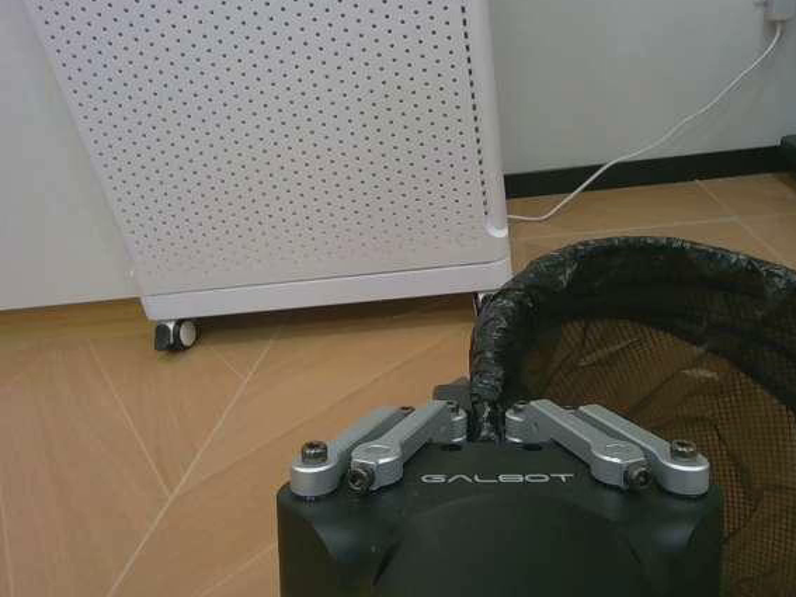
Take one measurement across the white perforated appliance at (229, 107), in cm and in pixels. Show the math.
Physical size ≈ 53.9 cm
Opposite edges: (76, 122), (494, 83)
Apparent size = √((494 - 76)² + (122 - 83)²) = 420 px
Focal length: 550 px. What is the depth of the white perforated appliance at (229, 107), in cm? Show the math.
Distance from the camera = focal length · physical size / apparent size = 550 · 53.9 / 420 = 70.6 cm
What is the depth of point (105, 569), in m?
0.518
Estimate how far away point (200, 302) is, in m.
0.818
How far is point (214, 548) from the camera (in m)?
0.523
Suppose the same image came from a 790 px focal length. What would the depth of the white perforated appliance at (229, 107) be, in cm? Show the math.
Distance from the camera = focal length · physical size / apparent size = 790 · 53.9 / 420 = 101.4 cm
